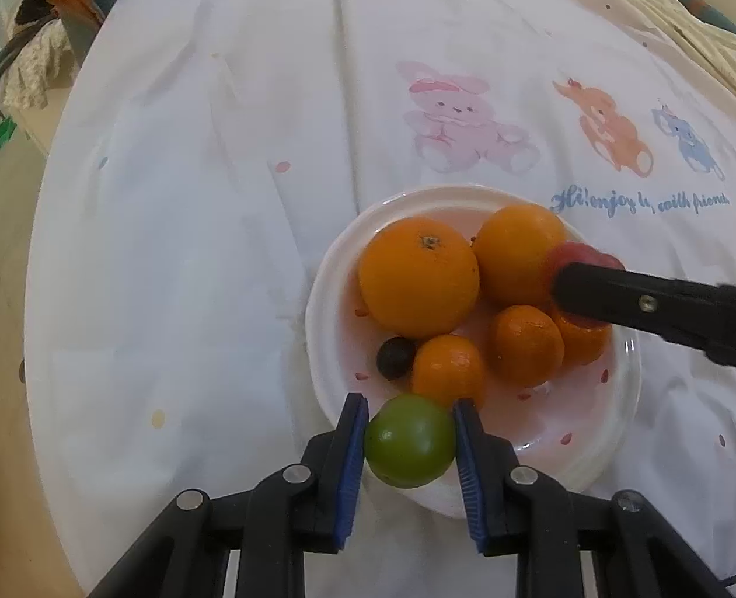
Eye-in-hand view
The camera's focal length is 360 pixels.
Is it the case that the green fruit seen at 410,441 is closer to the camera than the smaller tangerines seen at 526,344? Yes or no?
yes
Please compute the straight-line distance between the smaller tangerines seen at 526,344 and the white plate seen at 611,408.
74 millimetres
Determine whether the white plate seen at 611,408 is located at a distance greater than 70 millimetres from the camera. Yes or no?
yes
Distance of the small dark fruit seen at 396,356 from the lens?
177 millimetres
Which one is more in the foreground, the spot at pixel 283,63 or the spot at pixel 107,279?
the spot at pixel 107,279
